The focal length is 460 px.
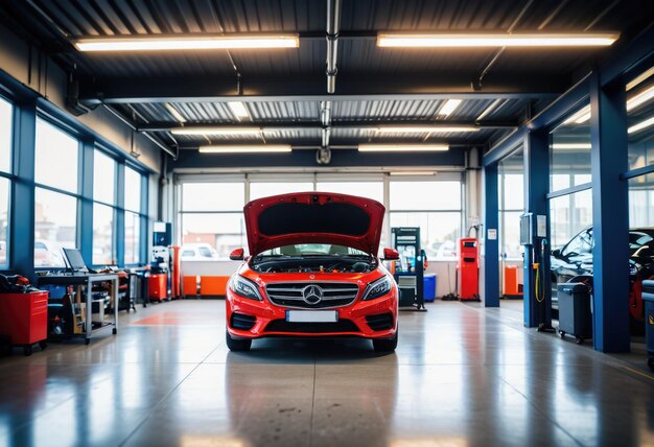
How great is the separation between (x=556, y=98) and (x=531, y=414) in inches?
225

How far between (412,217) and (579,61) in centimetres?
642

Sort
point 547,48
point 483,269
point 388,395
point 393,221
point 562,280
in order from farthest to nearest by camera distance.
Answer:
point 393,221, point 483,269, point 562,280, point 547,48, point 388,395

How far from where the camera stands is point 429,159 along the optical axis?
39.9 feet

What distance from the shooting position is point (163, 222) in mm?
11125

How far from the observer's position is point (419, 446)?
243 centimetres

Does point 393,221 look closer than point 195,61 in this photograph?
No

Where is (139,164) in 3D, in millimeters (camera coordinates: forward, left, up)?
(10891, 4478, 1409)

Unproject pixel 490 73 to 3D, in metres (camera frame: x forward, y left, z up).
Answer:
(7.00, -2.51, 2.30)

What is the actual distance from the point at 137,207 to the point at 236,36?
24.5 ft

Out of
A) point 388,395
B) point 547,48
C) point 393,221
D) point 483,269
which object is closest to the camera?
point 388,395

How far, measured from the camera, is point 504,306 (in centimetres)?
1002

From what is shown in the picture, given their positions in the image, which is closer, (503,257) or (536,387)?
(536,387)

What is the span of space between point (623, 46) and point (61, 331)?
7.40 metres

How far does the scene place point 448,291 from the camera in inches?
468

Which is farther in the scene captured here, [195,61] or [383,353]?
[195,61]

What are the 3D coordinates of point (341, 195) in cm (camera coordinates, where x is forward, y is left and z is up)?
(500, -15, 30)

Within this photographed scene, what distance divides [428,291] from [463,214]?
8.27 feet

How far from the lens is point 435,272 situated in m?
11.9

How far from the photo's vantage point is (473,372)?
4.06 m

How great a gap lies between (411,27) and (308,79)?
2038 mm

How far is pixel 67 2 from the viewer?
504 cm

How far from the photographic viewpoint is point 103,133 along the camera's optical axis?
28.4 ft
